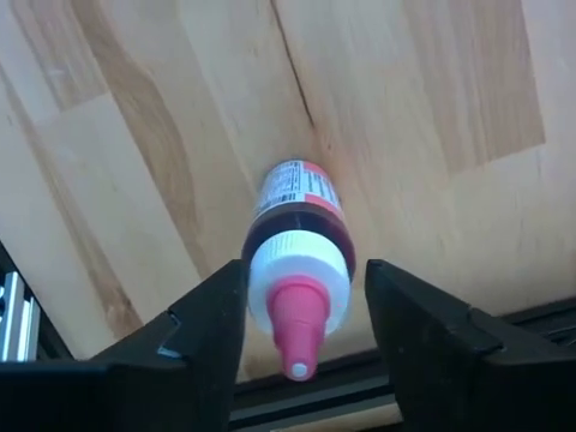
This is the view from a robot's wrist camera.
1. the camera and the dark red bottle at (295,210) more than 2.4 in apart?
yes
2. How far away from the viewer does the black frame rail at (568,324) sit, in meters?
Looks like 0.189 m.
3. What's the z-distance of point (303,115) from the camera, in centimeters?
17.5 cm, roughly.
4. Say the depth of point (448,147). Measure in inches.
Roughly 6.9 in.
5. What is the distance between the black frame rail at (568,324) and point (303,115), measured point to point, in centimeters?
Roughly 16.0 cm in a straight line.
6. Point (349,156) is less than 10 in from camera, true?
yes
